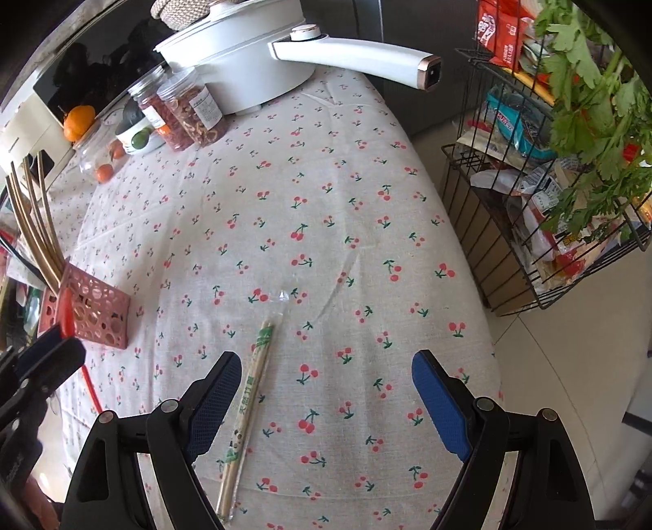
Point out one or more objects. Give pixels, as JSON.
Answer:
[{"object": "black wire rack", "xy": [549, 196]}]

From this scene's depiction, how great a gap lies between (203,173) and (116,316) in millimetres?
204

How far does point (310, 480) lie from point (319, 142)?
322 millimetres

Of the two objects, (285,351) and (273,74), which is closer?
(285,351)

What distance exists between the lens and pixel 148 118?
9.06 inches

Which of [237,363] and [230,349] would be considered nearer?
[237,363]

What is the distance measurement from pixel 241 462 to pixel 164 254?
0.227 metres

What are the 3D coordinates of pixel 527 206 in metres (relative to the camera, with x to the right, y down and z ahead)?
(0.242, -0.098, 0.222)

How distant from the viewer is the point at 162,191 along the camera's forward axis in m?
0.277

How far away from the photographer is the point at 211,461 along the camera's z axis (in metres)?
0.155

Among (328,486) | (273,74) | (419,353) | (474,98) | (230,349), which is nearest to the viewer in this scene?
(419,353)

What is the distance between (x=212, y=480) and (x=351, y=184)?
0.294m

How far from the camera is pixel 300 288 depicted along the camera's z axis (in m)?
0.197

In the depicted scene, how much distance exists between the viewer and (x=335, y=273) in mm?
196

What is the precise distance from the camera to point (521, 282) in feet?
0.922

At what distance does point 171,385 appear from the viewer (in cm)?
18.5

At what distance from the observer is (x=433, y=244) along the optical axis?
186mm

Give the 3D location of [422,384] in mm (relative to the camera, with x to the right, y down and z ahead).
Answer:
(42, 44, 101)
